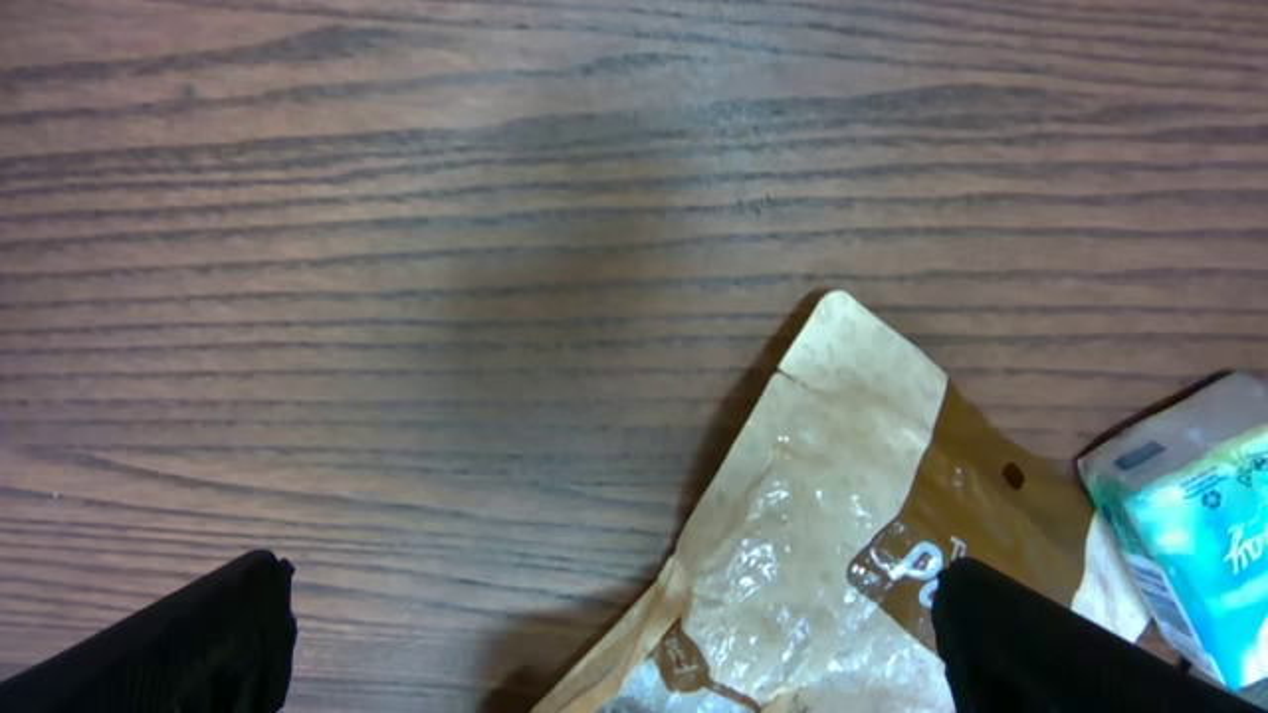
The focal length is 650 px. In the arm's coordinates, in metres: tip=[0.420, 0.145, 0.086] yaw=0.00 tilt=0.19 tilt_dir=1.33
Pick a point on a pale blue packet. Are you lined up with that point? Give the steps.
Pale blue packet: at (1173, 474)
Going straight down, the gripper lands at: (614, 399)
Error right in the picture ≈ 0.144 m
Error up in the picture ≈ -0.012 m
Picture right, in the arm's axes = (cos(yaw), sin(yaw)) = (cos(0.00), sin(0.00)) = (1.000, 0.000)
Picture up, in the arm's axes = (-sin(yaw), cos(yaw)) = (0.000, 1.000)
Move = error right × picture right + error up × picture up = 0.144 × (1.000, 0.000) + (-0.012) × (0.000, 1.000) = (0.144, -0.012) m
Target = tip + move = (0.420, 0.145) + (0.144, -0.012) = (0.564, 0.133) m
Distance to move = √(0.144² + (-0.012)²) = 0.144 m
Lined up (within 0.02 m)? 0.144 ≥ 0.02, so no
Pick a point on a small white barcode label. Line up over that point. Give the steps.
Small white barcode label: at (1152, 577)
Going straight down, the gripper lands at: (614, 399)
Error right in the picture ≈ 0.152 m
Error up in the picture ≈ -0.046 m
Picture right, in the arm's axes = (cos(yaw), sin(yaw)) = (cos(0.00), sin(0.00)) = (1.000, 0.000)
Picture up, in the arm's axes = (-sin(yaw), cos(yaw)) = (0.000, 1.000)
Move = error right × picture right + error up × picture up = 0.152 × (1.000, 0.000) + (-0.046) × (0.000, 1.000) = (0.152, -0.046) m
Target = tip + move = (0.420, 0.145) + (0.152, -0.046) = (0.572, 0.099) m
Distance to move = √(0.152² + (-0.046)²) = 0.159 m
Lined up to begin with (within 0.02 m)? 0.159 ≥ 0.02, so no
